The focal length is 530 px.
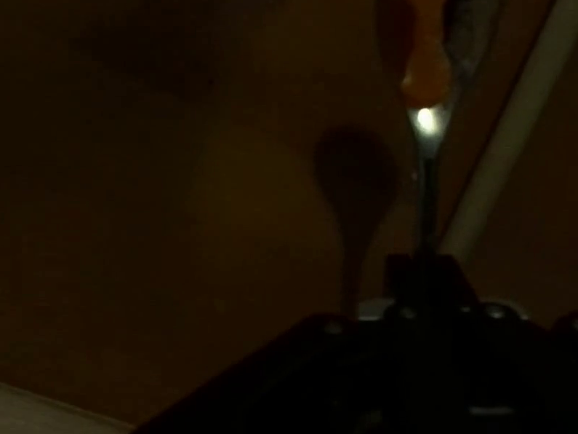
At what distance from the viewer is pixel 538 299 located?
0.727ft

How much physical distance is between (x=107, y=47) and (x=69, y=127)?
3.3 centimetres

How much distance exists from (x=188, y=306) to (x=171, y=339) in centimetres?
1.8

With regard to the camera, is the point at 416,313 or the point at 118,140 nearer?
the point at 416,313

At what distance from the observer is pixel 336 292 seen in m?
0.222

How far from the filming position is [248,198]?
0.210m

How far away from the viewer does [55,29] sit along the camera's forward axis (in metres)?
0.190

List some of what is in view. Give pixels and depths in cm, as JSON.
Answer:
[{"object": "metal spoon", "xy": [428, 133], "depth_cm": 14.1}]

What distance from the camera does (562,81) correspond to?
0.630 ft

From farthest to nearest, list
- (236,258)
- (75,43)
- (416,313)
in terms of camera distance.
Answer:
1. (236,258)
2. (75,43)
3. (416,313)

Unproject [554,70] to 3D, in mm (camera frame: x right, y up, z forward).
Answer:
(96, 53, 187)

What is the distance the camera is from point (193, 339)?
0.231 metres

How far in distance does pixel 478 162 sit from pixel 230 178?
97 millimetres

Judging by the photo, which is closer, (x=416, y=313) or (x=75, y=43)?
(x=416, y=313)

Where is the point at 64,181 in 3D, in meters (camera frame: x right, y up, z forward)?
(-0.085, 0.013, 0.209)

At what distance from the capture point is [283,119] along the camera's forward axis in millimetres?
199

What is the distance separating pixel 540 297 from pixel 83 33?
206 millimetres

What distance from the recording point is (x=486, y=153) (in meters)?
0.201
